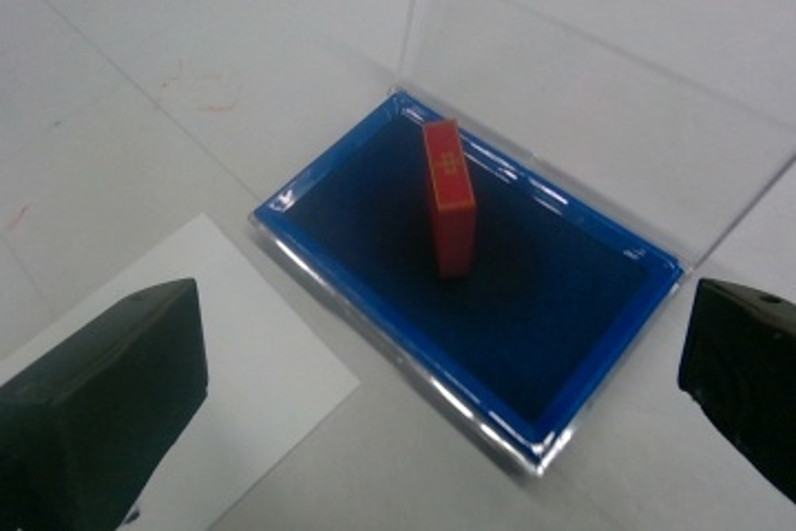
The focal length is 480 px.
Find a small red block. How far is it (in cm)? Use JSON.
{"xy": [449, 198], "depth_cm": 12.8}
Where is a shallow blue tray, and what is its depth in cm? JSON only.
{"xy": [580, 388], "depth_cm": 14.5}
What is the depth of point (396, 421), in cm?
16.0
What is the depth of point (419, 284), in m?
0.165
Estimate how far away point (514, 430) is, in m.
0.141
